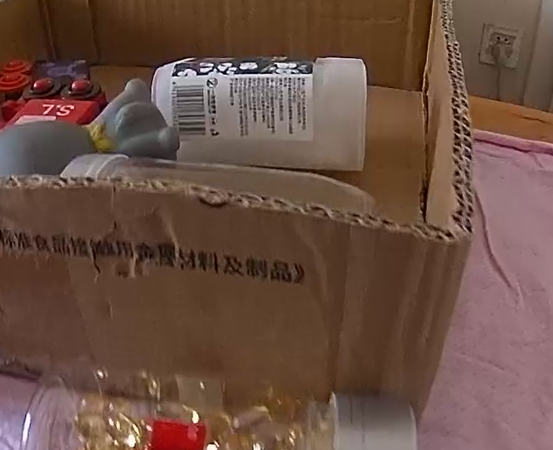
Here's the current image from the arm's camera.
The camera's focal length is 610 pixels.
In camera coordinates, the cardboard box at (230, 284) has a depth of 5.8 inches.
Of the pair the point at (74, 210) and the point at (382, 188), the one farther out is the point at (382, 188).
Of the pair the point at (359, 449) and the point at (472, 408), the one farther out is the point at (472, 408).
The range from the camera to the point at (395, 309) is 5.6 inches.
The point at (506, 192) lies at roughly 11.7 inches from the camera.
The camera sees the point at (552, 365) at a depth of 8.1 inches.
